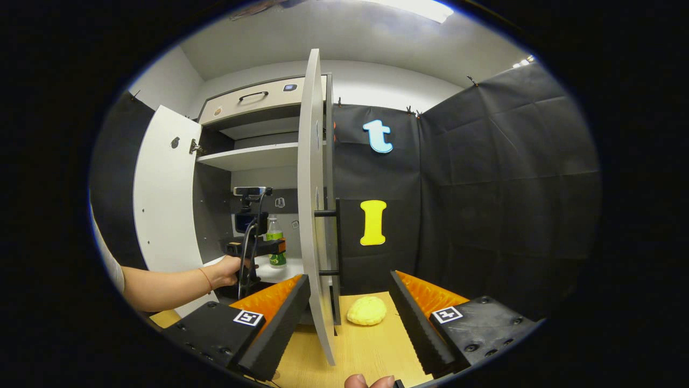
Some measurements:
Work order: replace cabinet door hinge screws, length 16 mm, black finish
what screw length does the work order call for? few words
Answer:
16 mm
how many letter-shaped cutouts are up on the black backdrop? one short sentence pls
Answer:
There are two letter-shaped cutouts on the backdrop.
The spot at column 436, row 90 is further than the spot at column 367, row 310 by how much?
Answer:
54.7 inches
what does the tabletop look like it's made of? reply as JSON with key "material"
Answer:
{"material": "wood"}
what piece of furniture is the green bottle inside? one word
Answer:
Cabinet
